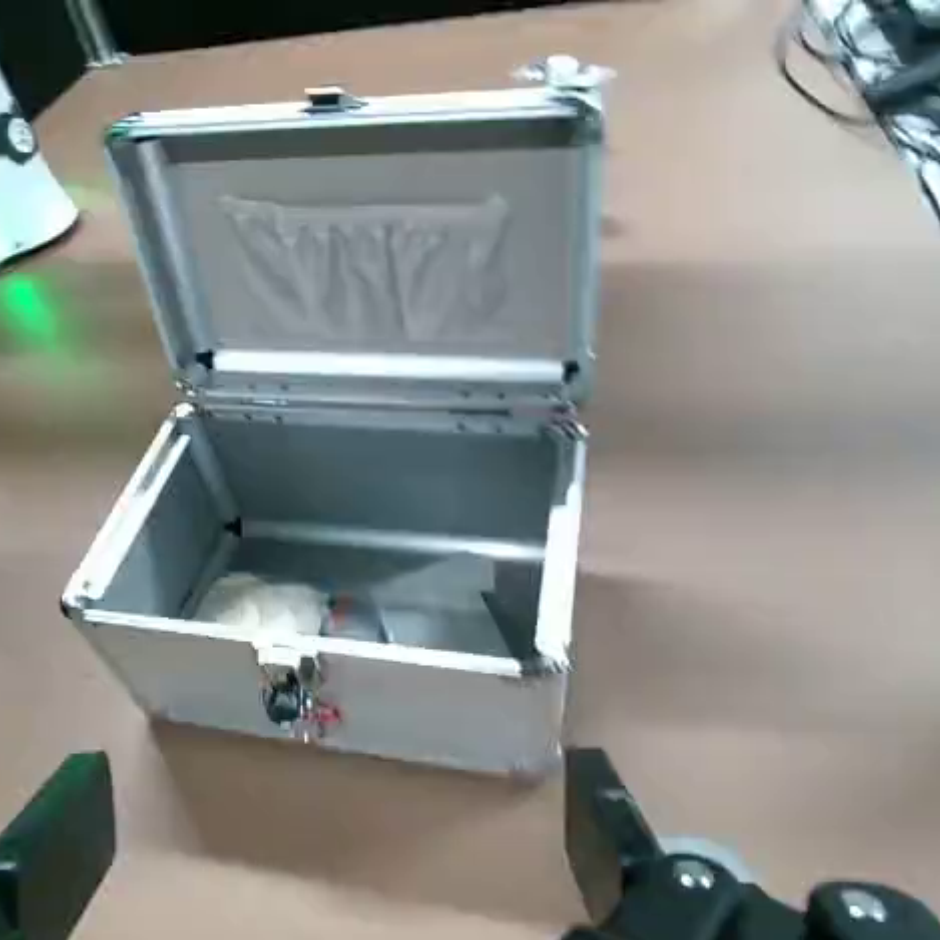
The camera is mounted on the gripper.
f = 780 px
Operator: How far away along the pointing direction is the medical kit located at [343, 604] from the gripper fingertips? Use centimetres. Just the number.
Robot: 33.9
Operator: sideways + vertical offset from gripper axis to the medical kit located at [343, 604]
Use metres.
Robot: left: 0.021, then down: 0.062
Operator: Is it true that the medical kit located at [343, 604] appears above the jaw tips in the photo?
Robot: yes
